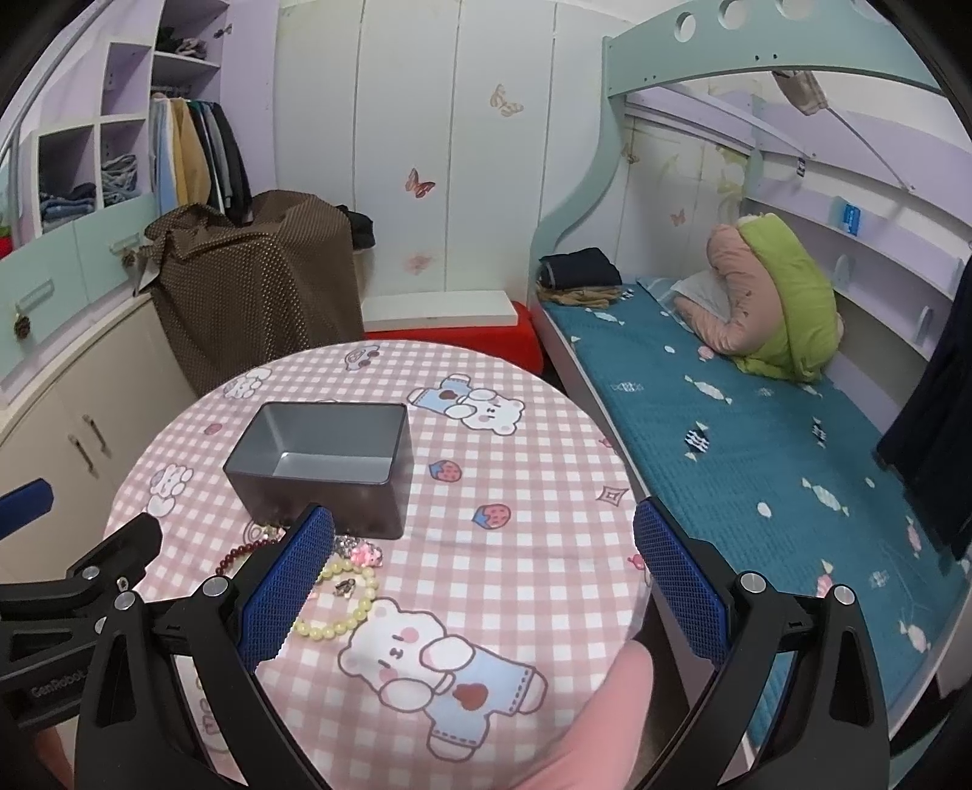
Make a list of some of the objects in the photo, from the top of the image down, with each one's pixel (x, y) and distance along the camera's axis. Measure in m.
- folded black clothing: [362, 236], 1.324 m
- folded black clothing: [587, 267], 1.414 m
- brown dotted cloth: [229, 300], 0.806 m
- red storage stool: [519, 344], 1.462 m
- gray metal box: [354, 461], 0.352 m
- yellow bead bracelet: [338, 567], 0.258 m

